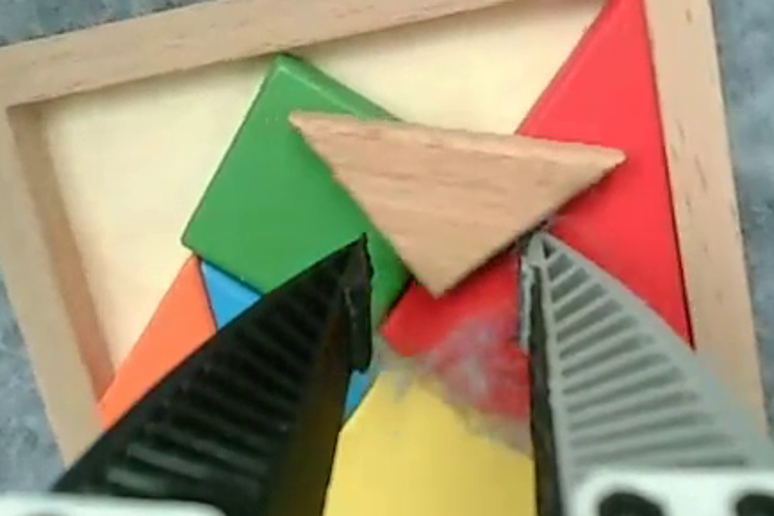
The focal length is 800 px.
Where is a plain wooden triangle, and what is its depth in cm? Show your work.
Location: (452, 186)
Endpoints: (439, 296), (458, 131)
Size in the image = sqrt((458 - 439)^2 + (296 - 131)^2) = 166 px
Actual size ≈ 2.5 cm
Distance = focal length * actual size / size in the image = 800 * 2.5 / 166 = 12.0 cm
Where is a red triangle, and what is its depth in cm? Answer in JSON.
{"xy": [621, 183], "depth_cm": 12.3}
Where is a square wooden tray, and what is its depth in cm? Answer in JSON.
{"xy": [327, 4], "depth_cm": 12.2}
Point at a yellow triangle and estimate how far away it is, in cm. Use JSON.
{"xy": [425, 477], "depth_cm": 13.6}
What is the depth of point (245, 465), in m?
0.09
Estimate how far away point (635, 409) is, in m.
0.09
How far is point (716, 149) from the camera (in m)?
0.12
